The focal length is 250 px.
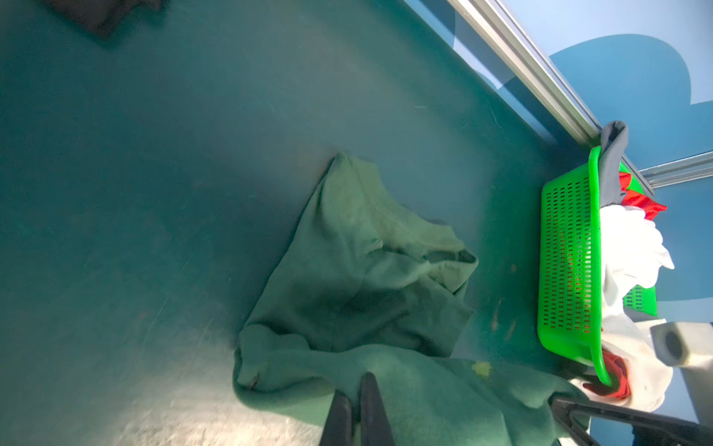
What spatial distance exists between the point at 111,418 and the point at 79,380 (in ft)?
0.112

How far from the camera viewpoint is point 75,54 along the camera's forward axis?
0.188 metres

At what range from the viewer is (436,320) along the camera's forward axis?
0.966 feet

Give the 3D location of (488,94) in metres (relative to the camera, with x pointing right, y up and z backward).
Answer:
(0.238, 0.230, -0.438)

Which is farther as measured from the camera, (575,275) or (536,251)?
(536,251)

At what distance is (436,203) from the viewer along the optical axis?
35.2cm

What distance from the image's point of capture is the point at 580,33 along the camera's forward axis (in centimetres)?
35.4

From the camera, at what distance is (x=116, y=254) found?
0.620 feet

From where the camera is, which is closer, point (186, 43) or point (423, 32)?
point (186, 43)

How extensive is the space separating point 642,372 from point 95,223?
652 mm

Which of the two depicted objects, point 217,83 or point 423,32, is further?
point 423,32

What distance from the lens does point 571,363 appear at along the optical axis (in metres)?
0.459

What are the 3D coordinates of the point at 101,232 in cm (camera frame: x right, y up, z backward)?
(-18.8, 0.1, -18.6)

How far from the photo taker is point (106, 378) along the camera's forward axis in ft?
0.591

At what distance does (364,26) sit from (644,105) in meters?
0.483

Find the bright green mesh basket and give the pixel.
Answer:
(567, 262)

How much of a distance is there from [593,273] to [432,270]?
259mm

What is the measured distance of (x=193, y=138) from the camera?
8.66 inches
